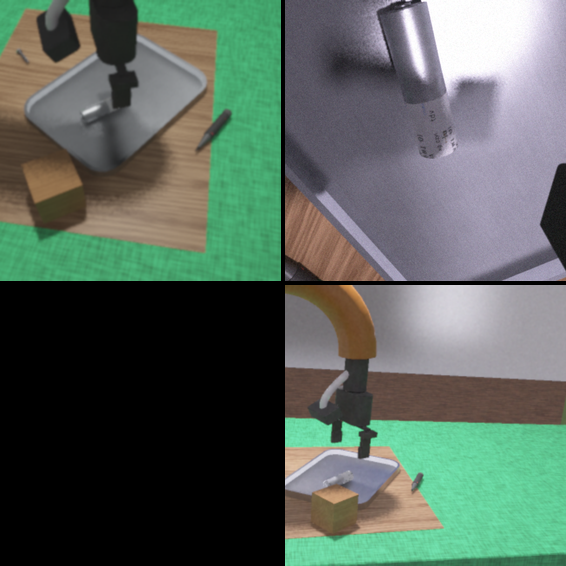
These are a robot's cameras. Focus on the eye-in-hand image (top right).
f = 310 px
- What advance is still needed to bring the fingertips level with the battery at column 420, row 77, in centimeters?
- About 5.9 cm.
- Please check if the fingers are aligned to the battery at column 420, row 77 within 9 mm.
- Nope.
